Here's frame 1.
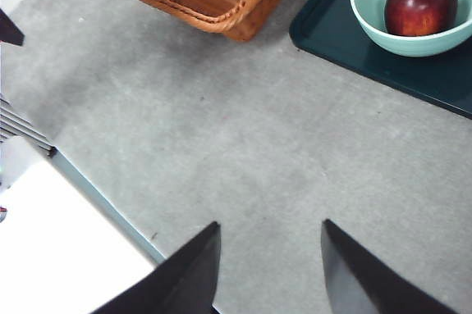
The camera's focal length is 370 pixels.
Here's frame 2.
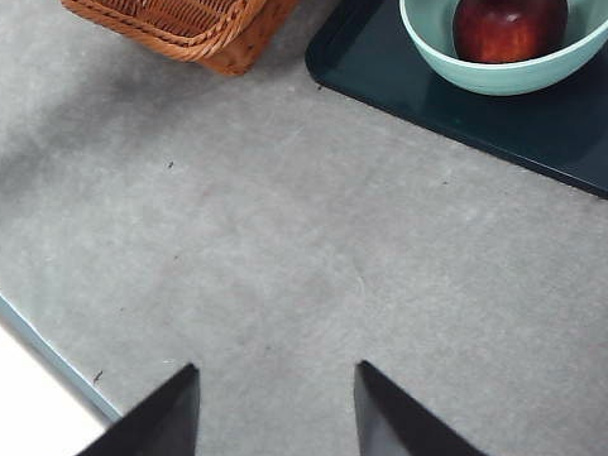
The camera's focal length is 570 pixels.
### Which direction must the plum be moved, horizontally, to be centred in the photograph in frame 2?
left

